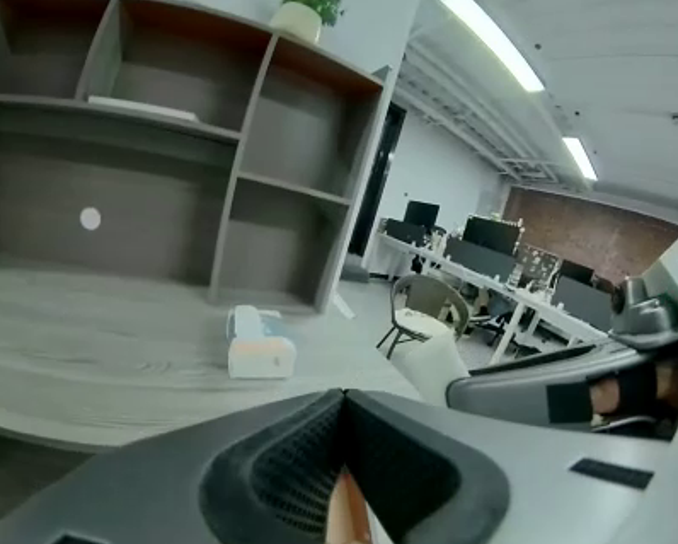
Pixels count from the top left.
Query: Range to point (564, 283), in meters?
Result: 1.470m
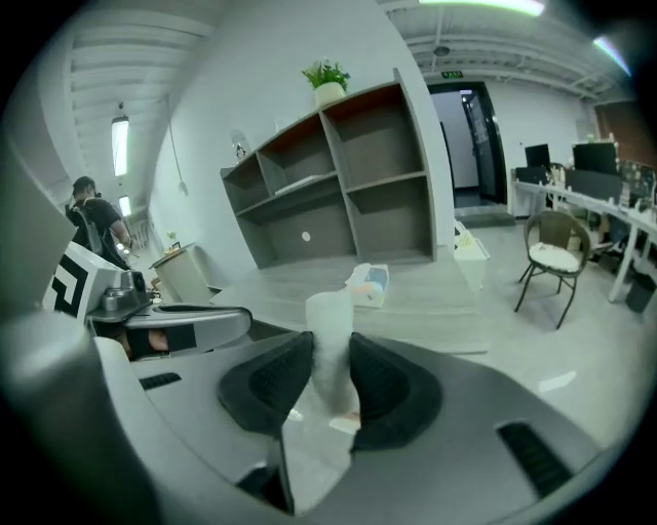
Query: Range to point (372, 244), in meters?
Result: 0.611m
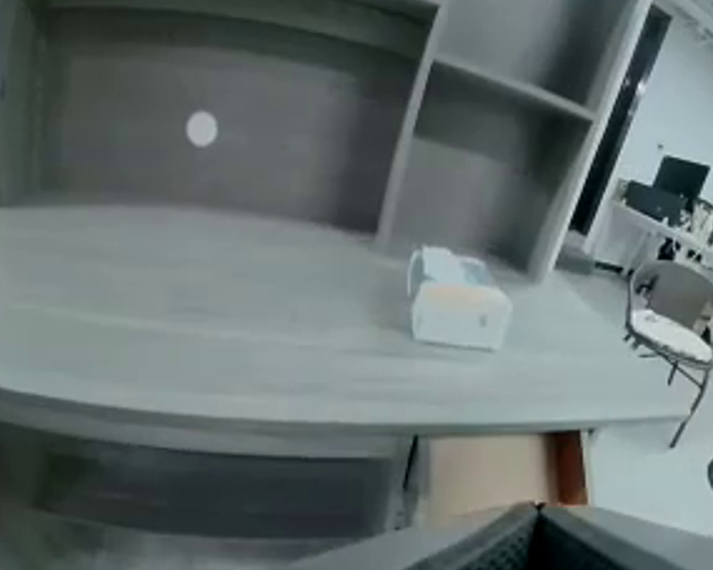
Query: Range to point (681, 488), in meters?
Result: 0.836m
